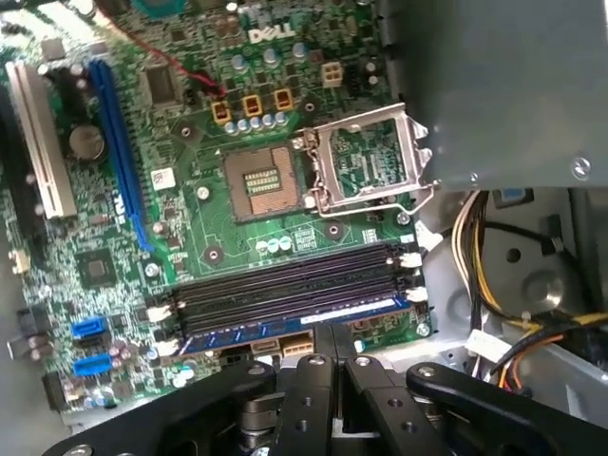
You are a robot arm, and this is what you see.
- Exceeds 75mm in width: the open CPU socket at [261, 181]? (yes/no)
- no
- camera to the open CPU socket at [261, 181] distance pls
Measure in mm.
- 227mm
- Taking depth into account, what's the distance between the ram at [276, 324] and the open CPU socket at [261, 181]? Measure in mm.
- 85mm
